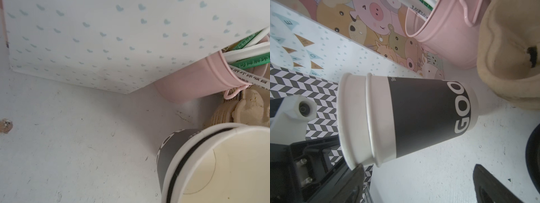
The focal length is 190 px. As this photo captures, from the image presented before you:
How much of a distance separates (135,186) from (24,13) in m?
0.193

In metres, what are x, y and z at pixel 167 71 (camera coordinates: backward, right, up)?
(-0.157, 0.029, 0.023)

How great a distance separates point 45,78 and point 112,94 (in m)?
0.070

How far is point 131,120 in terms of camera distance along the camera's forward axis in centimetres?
24.3

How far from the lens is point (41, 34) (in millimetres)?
122

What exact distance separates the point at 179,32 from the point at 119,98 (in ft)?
0.485

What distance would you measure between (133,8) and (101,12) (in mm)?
16

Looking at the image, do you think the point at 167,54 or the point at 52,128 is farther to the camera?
the point at 52,128

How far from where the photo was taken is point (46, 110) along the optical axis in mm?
206

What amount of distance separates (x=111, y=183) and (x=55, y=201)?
5.7 cm

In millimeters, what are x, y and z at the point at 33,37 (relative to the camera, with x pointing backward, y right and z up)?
(-128, -58, 34)

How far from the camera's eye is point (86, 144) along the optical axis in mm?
215

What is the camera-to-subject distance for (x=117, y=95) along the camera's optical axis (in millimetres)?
241

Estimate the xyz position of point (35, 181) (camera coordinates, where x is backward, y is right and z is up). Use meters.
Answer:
(-0.191, -0.092, -0.071)

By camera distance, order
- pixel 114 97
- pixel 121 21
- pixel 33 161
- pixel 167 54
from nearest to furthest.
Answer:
pixel 121 21, pixel 167 54, pixel 33 161, pixel 114 97

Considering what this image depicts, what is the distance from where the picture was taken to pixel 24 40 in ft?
0.437

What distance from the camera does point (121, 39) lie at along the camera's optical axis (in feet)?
0.378

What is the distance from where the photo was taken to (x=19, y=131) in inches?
7.60

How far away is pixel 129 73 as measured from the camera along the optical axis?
0.165 meters

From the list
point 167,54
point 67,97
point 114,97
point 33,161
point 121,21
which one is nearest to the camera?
point 121,21

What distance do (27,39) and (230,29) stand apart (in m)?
0.120

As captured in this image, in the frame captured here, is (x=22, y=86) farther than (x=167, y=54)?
Yes

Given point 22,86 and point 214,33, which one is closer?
point 214,33
